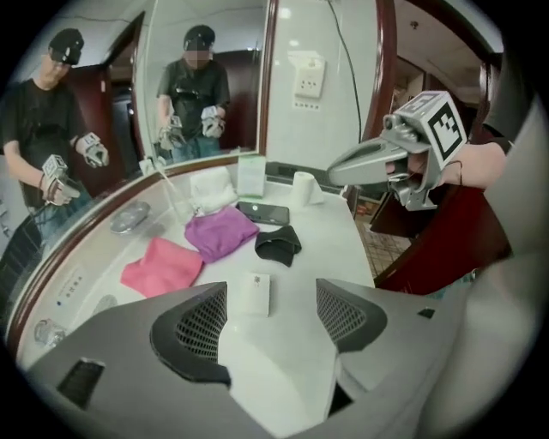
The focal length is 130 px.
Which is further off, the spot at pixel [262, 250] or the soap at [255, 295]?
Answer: the spot at pixel [262, 250]
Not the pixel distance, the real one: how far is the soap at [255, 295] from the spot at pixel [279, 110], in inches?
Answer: roughly 21.5 inches
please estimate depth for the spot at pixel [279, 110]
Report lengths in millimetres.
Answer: roughly 383 millimetres
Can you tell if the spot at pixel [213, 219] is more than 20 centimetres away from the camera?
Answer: yes
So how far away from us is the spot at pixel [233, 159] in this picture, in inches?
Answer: roughly 16.6 inches
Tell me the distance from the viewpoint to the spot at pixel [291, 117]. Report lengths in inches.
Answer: roughly 15.4 inches
